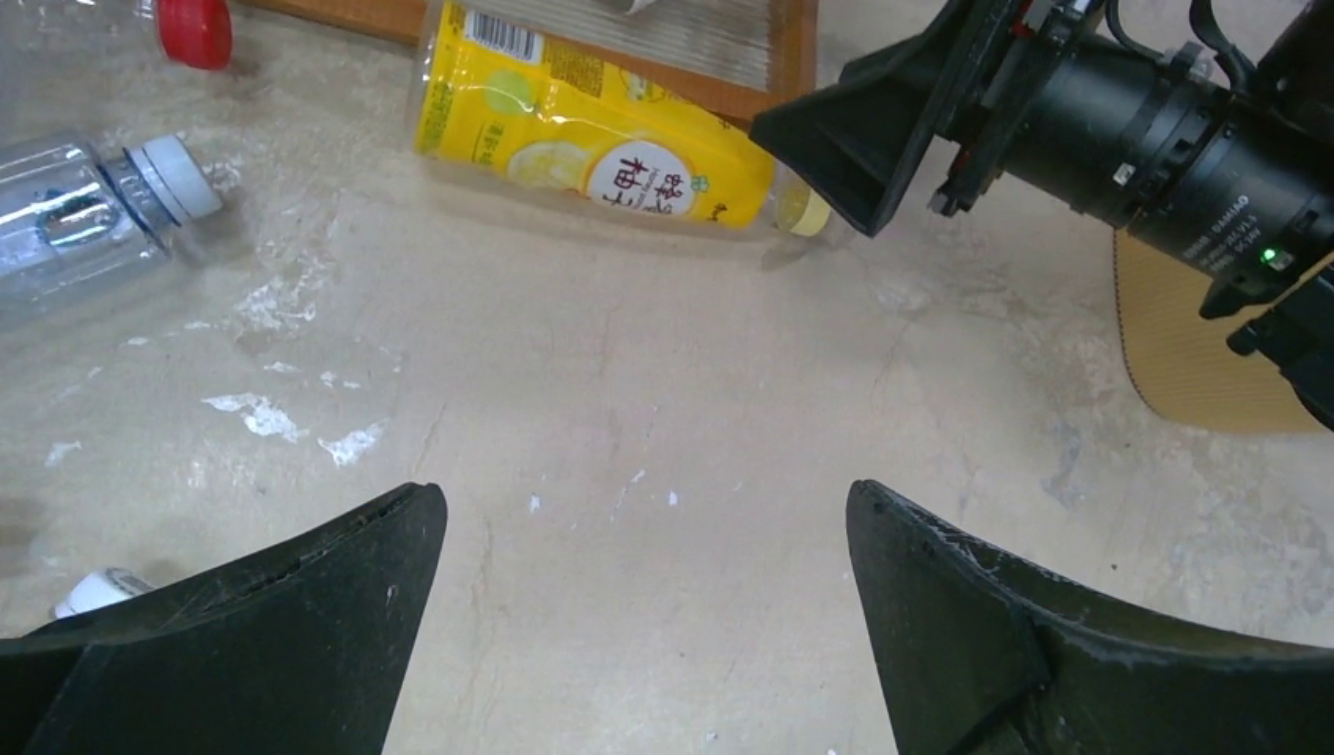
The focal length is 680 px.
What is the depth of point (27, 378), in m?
0.271
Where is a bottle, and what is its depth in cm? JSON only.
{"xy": [90, 208], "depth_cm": 25.6}
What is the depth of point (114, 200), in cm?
25.6
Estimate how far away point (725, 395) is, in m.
0.373
